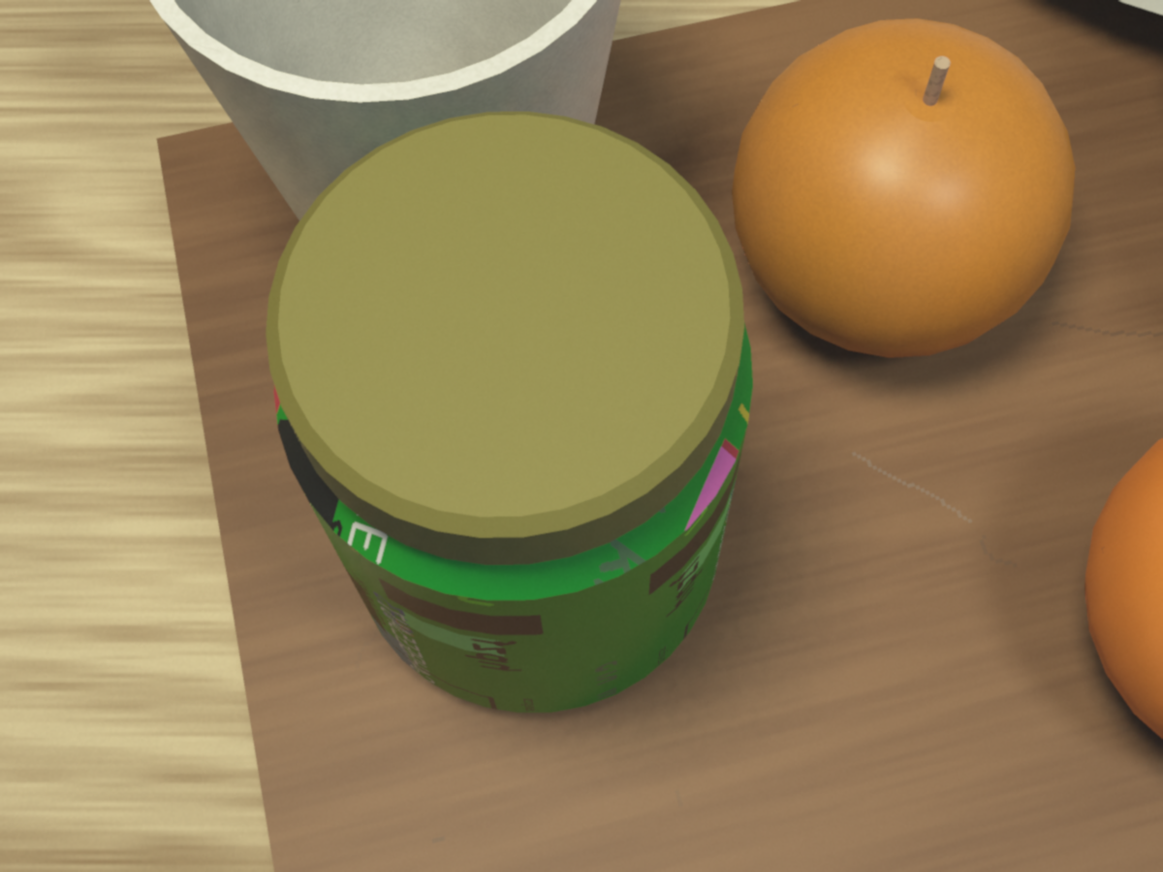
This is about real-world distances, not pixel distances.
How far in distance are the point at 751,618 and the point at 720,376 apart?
97 millimetres

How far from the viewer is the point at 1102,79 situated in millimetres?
320

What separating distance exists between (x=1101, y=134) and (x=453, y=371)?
186 mm

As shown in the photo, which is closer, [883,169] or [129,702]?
[883,169]

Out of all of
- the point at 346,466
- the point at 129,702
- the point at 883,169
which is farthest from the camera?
the point at 129,702

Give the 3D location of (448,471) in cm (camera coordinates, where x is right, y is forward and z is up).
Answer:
(-1.6, 18.4, -0.4)

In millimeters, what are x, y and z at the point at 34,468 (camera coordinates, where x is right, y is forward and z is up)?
(-107, 290, -6)

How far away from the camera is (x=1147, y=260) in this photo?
0.302 metres

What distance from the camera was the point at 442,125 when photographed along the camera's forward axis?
0.203 meters

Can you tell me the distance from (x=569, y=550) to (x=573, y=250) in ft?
0.129

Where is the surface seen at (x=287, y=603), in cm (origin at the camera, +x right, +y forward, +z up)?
(-5.5, 27.8, -3.1)

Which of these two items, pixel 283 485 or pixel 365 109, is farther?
pixel 283 485

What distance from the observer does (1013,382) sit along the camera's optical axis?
11.52 inches

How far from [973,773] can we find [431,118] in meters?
0.147

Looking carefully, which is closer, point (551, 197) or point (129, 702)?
point (551, 197)

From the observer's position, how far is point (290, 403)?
189mm

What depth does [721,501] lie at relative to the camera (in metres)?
0.213

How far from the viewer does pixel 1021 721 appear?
0.267 metres

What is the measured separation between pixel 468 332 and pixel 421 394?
1.0 cm

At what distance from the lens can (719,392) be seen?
0.188 metres

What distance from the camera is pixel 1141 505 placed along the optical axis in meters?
0.238

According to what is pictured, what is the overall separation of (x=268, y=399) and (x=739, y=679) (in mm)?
107

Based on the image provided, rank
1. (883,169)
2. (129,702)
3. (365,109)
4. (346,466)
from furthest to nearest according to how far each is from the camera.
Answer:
(129,702)
(883,169)
(365,109)
(346,466)
